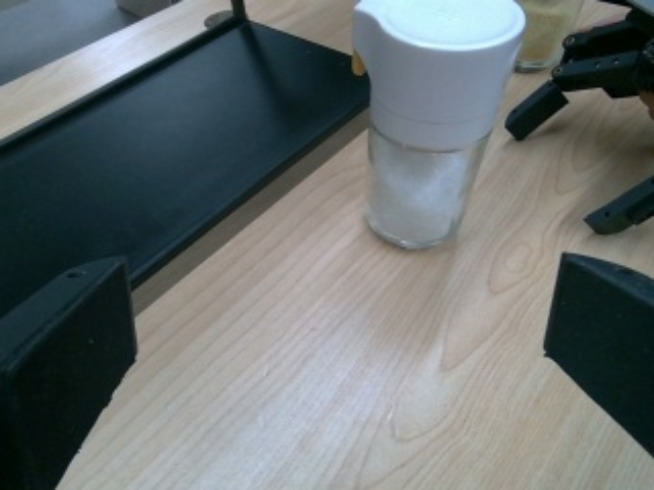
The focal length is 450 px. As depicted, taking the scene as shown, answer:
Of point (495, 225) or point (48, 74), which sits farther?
point (48, 74)

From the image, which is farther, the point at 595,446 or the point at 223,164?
the point at 223,164

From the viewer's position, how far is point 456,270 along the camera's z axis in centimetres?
27.0

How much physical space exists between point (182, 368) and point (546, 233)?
0.765 feet

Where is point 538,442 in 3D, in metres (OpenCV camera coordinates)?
(0.094, 0.088, 0.204)

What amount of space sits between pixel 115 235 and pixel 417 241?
18.8 centimetres

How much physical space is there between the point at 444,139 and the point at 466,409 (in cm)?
13.0

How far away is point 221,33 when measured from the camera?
1.462 ft

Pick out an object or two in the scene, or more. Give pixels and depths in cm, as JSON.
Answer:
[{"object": "white jar", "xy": [432, 123], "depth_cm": 21.5}]

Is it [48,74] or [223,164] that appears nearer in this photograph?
[223,164]

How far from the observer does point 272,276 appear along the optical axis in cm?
26.8

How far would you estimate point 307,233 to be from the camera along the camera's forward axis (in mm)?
290

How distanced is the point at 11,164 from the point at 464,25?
0.32 meters

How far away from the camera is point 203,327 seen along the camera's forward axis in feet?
0.80

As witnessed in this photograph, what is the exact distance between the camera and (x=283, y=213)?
30.3cm

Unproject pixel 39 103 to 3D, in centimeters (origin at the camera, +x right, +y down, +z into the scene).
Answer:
(-25.2, -12.5, 37.0)

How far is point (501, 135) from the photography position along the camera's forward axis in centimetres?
36.1

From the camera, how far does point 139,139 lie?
0.33 meters
